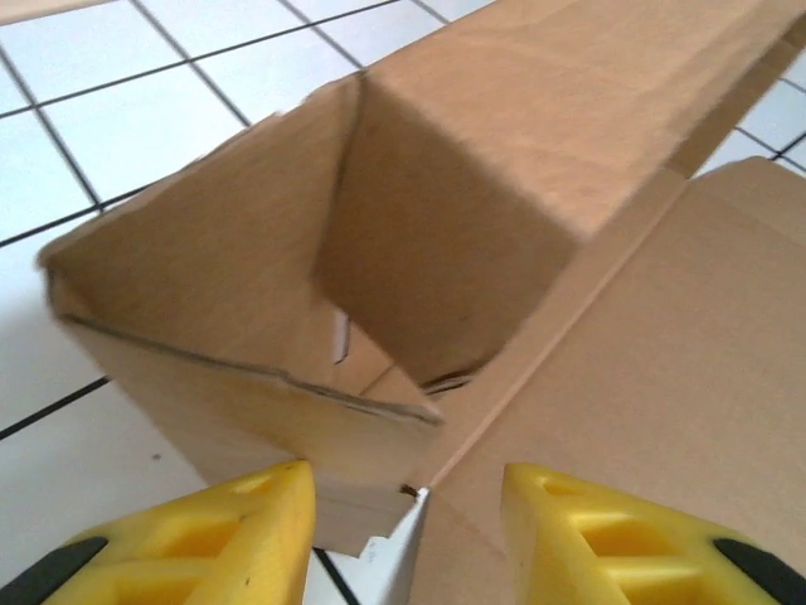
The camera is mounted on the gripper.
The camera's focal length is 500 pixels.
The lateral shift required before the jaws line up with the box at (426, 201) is 0.1 inches right.
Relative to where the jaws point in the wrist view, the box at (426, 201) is 2.0 inches up.
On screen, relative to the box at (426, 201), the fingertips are lower.
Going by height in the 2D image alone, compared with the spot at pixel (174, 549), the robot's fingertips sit higher.
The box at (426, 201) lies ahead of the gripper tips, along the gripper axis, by 0.6 inches.
